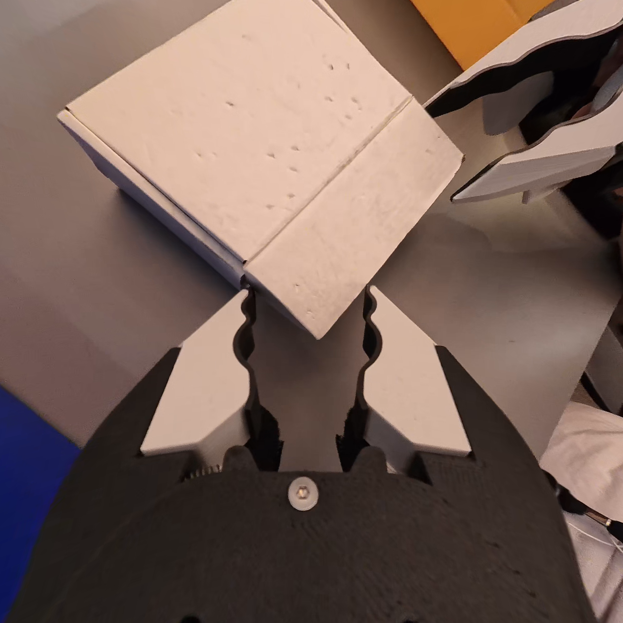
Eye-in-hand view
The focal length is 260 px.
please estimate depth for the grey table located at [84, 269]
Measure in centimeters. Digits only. 15.6
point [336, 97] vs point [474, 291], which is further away point [474, 291]
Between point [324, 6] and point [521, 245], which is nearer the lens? point [324, 6]
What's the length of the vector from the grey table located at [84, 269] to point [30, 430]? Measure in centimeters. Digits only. 9.1
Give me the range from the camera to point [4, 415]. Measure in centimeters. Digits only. 13.7
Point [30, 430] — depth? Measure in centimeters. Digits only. 13.9
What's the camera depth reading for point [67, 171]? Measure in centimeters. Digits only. 16.0
